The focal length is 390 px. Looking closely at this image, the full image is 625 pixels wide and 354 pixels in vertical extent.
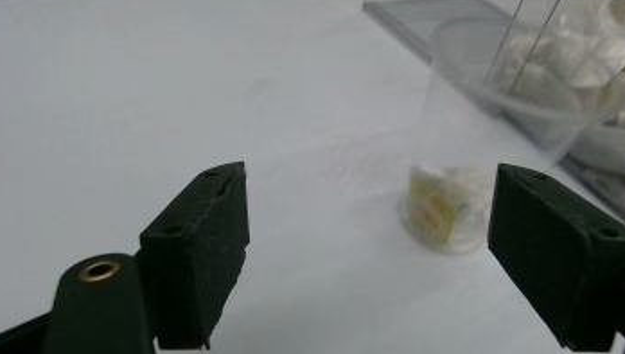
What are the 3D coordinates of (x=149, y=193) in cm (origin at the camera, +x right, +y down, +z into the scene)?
(-8.2, 0.8, 20.1)

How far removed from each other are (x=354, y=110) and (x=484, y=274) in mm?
133

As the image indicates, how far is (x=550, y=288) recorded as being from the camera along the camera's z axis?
7.8cm

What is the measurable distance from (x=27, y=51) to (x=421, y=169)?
279 mm

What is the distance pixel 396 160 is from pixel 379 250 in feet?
0.215

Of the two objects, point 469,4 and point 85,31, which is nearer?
point 85,31

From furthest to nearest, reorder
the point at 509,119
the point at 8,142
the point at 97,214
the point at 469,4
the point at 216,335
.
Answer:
the point at 469,4 > the point at 8,142 > the point at 97,214 > the point at 216,335 > the point at 509,119

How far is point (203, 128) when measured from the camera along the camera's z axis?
0.237m

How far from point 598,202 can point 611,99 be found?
0.129 meters

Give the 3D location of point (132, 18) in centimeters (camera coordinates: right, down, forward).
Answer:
(-14.7, -12.9, 32.0)

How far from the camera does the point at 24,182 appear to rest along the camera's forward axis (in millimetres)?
199

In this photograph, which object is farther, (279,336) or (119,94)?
(119,94)

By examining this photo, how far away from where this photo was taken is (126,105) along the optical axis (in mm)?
246

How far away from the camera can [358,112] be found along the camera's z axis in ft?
0.862

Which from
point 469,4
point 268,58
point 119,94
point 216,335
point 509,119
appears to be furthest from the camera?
point 469,4

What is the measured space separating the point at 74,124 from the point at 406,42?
0.255 m

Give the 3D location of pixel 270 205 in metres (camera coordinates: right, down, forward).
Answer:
(-0.021, 0.015, 0.203)

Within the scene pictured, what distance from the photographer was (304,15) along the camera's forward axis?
355mm

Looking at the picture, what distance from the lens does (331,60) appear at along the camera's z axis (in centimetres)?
30.5

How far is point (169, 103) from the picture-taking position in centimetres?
25.1

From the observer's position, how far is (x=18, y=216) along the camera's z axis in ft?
0.609

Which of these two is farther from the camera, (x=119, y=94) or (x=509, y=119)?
(x=119, y=94)

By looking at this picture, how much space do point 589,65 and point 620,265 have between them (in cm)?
11.0
